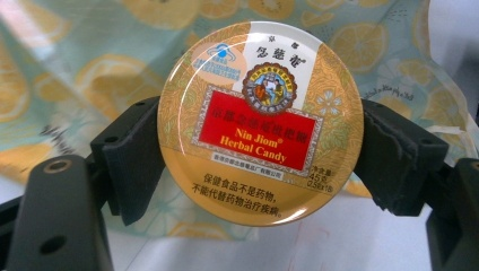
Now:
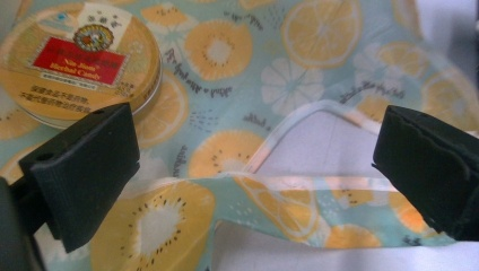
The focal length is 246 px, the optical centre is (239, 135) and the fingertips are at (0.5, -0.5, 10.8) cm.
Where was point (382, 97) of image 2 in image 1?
[396, 98]
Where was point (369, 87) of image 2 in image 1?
[387, 89]
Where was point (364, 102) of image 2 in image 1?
[382, 99]
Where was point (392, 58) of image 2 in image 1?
[407, 70]
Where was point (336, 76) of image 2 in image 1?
[363, 79]
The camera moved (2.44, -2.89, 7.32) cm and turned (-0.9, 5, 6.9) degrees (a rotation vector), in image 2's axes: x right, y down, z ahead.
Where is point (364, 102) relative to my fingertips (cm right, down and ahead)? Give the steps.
Same point in image 1: (382, 99)
Lens distortion: small
Without the rotation = (382, 99) rotated by (0.9, -5, -6.9) degrees = (350, 82)
Disparity in y = 82 - 102 = -20 px
Pixels from centre = 82 - 135 = -53 px
Depth = (focal length × move down - pixels from centre × move ahead) / disparity = (246 × (-2.89) - (-53) × 7.32) / (-20) = (-710.94 - (-387.96)) / (-20) = -322.98 / (-20) = 16.1 cm
Right of the camera = (x - centre x) × depth / focal length = (364 - 239) × 16.1 / 246 = 8.2 cm
Down from the camera = (y - centre y) × depth / focal length = (102 - 135) × 16.1 / 246 = -2.2 cm
From the fingertips = (right, down, depth) - fingertips = (8.2, -2.2, 16.1) - (0.5, -0.5, 10.8) = (7.7, -1.7, 5.3) cm
If I closed now, would that point be between the fingertips? no
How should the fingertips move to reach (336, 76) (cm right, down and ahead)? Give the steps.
Same point in image 1: (363, 79)
Lens distortion: small
Without the rotation = (363, 79) rotated by (0.9, -5, -6.9) degrees = (330, 64)
Disparity in y = 64 - 76 = -12 px
Pixels from centre = 64 - 135 = -71 px
Depth = (focal length × move down - pixels from centre × move ahead) / disparity = (246 × (-2.89) - (-71) × 7.32) / (-12) = (-710.94 - (-519.72)) / (-12) = -191.22 / (-12) = 15.9 cm
Right of the camera = (x - centre x) × depth / focal length = (336 - 239) × 15.9 / 246 = 6.3 cm
Down from the camera = (y - centre y) × depth / focal length = (76 - 135) × 15.9 / 246 = -3.8 cm
From the fingertips = (right, down, depth) - fingertips = (6.3, -3.8, 15.9) - (0.5, -0.5, 10.8) = (5.8, -3.3, 5.1) cm
If I closed now, would that point be between the fingertips? no
